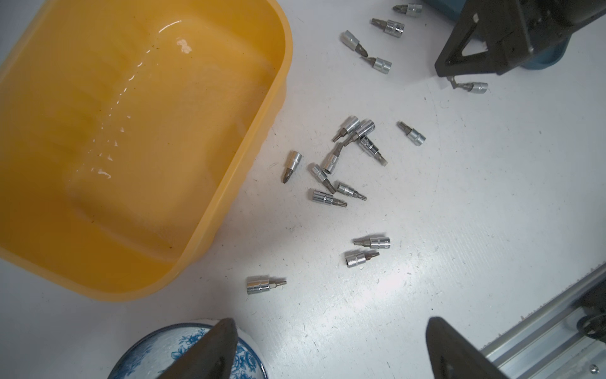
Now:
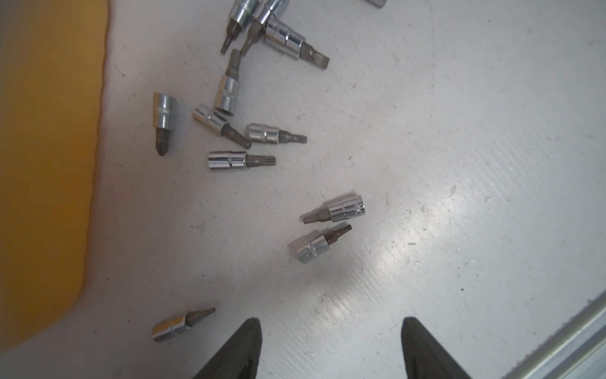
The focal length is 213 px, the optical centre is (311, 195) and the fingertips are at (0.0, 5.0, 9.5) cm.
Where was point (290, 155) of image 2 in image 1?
[354, 204]
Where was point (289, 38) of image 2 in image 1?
[372, 147]
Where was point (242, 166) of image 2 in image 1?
[330, 202]
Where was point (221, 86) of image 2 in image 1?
[328, 158]
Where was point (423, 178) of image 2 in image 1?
[421, 238]
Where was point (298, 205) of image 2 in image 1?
[351, 233]
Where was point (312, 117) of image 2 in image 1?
[370, 187]
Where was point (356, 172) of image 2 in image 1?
[387, 224]
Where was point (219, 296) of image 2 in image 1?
[289, 275]
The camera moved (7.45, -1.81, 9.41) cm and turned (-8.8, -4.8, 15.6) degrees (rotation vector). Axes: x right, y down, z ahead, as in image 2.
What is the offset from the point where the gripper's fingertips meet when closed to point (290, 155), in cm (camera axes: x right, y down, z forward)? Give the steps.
In image 1: (354, 204)
Lens distortion: small
With the camera's turn undone = (354, 204) rotated by (8.8, 4.8, -15.6) degrees = (370, 157)
Disparity in x = 370 - 290 = 80 px
Pixels from centre = 370 - 311 = 59 px
Depth = (focal length * move right - pixels from centre * move ahead) / disparity = (213 * 7.45 - 59 * 9.41) / 80 = (1586.85 - 555.19) / 80 = 1031.66 / 80 = 12.9 cm
Right of the camera = (x - centre x) * depth / focal length = (290 - 311) * 12.9 / 213 = -1.3 cm
Down from the camera = (y - centre y) * depth / focal length = (155 - 195) * 12.9 / 213 = -2.4 cm
From the fingertips = (right, down, depth) - fingertips = (-1.3, -2.4, 12.9) - (0.0, 5.0, 9.5) = (-1.3, -7.4, 3.4) cm
Is that point where the fingertips would close? no
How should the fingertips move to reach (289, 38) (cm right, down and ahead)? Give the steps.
In image 1: (372, 147)
Lens distortion: small
With the camera's turn undone = (372, 147) rotated by (8.8, 4.8, -15.6) degrees = (374, 91)
Disparity in x = 374 - 289 = 85 px
Pixels from centre = 374 - 311 = 63 px
Depth = (focal length * move right - pixels from centre * move ahead) / disparity = (213 * 7.45 - 63 * 9.41) / 85 = (1586.85 - 592.83) / 85 = 994.02 / 85 = 11.7 cm
Right of the camera: about -1.2 cm
Down from the camera: about -8.2 cm
From the fingertips = (right, down, depth) - fingertips = (-1.2, -8.2, 11.7) - (0.0, 5.0, 9.5) = (-1.2, -13.2, 2.2) cm
Is that point where the fingertips would close? no
